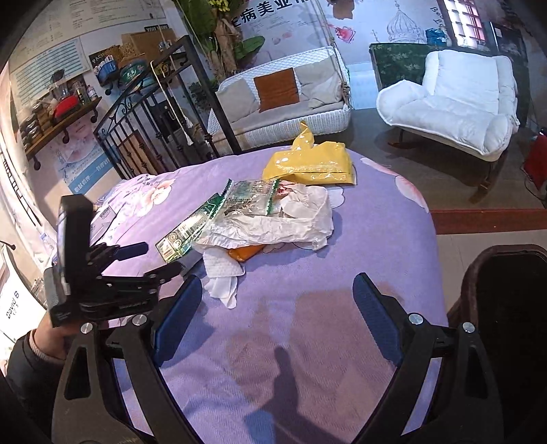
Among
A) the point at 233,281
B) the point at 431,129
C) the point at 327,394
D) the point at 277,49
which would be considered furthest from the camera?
the point at 277,49

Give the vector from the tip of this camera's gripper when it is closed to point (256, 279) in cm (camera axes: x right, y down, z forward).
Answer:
(-2.6, 3.2, 10.7)

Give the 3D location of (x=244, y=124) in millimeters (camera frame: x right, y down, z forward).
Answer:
(-254, -743, 1497)

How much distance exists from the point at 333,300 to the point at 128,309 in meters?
0.19

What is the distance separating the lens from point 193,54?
24.09 inches

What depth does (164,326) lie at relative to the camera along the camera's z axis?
0.07 m

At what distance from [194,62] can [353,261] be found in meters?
0.93

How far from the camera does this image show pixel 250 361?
0.16 meters

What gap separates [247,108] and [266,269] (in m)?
1.82

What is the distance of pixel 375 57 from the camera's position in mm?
1336

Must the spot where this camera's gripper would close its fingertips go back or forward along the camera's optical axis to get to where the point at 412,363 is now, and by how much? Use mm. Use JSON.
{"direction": "back", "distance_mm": 82}

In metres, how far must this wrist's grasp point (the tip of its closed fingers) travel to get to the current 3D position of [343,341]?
0.08

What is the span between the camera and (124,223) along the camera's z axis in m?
0.51

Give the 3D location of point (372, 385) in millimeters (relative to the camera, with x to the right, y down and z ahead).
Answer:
(67, 116, 103)

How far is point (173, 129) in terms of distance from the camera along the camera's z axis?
1573 millimetres

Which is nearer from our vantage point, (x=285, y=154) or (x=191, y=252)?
(x=191, y=252)

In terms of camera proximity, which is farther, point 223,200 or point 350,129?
point 350,129

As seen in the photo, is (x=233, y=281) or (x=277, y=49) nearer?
(x=233, y=281)

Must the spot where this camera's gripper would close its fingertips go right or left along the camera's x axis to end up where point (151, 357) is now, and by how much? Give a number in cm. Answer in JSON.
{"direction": "left", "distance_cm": 4.6}

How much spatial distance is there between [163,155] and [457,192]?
173.3 centimetres

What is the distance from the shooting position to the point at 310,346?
153 mm

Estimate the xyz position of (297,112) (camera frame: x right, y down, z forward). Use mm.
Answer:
(129, -725, 1269)

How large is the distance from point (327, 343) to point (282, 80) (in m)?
1.86

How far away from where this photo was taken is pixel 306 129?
291mm

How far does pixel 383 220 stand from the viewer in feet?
0.72

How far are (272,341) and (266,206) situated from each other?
0.476 feet

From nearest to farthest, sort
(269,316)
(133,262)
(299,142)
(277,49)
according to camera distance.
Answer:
1. (269,316)
2. (299,142)
3. (133,262)
4. (277,49)
